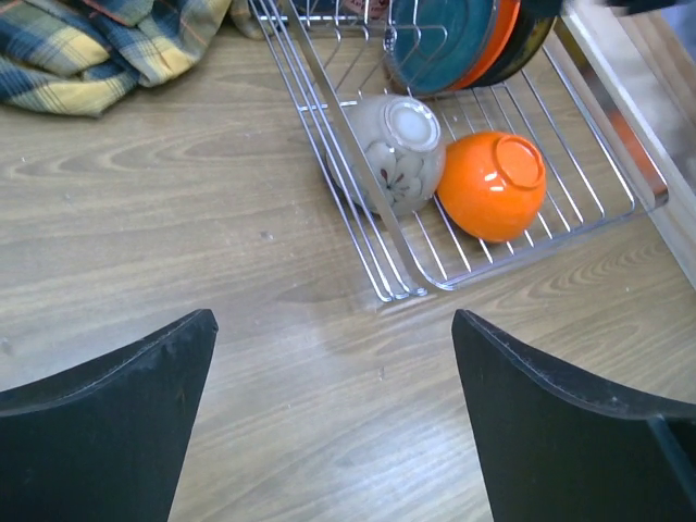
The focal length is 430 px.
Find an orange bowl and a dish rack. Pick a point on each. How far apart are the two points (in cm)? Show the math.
Orange bowl: at (492, 189), depth ≈ 38.3 cm
Dish rack: at (330, 54), depth ≈ 46.5 cm
Difference in the image plane ≈ 22.2 cm
Depth difference = 46.5 - 38.3 = 8.2 cm
Total distance = √(difference in the image plane² + depth difference²) = √(22.2² + 8.2²) = 23.7 cm
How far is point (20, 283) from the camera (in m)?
0.290
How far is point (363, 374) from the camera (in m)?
0.354
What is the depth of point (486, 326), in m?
0.125
